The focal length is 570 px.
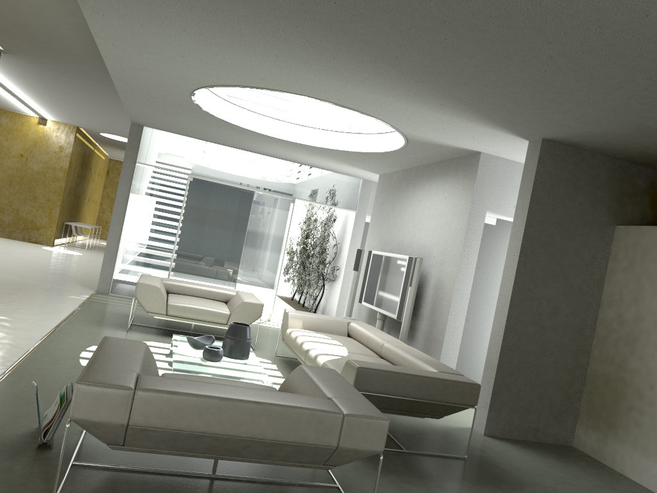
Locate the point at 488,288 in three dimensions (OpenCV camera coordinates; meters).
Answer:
(1.79, 0.47, 6.38)

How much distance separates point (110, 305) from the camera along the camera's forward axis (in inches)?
310

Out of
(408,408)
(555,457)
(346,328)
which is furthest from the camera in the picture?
(346,328)

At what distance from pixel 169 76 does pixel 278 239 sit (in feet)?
14.2

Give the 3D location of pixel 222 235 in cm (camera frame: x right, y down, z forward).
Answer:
(-173, -17, 930)

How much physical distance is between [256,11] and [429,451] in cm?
333

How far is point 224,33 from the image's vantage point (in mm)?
4027

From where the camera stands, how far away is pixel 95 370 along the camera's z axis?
2.63 m

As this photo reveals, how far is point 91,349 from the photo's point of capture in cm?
530

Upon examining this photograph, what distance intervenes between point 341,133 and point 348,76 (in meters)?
3.15

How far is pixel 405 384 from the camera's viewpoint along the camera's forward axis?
4.13 m

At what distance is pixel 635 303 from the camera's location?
4.93 meters

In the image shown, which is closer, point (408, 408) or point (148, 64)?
point (408, 408)

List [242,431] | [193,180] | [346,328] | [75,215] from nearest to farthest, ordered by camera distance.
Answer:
[242,431] < [346,328] < [193,180] < [75,215]

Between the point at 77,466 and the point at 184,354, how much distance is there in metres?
2.07

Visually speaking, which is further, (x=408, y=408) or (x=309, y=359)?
(x=309, y=359)

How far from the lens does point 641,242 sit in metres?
4.99

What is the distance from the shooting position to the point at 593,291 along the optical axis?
5.30 m

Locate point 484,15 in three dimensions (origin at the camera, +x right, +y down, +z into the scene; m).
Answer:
(0.82, -1.21, 2.98)

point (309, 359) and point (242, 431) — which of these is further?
point (309, 359)

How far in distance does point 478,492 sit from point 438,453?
0.65 m

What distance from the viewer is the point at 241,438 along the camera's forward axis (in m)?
2.63

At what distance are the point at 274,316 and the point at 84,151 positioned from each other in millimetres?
10292
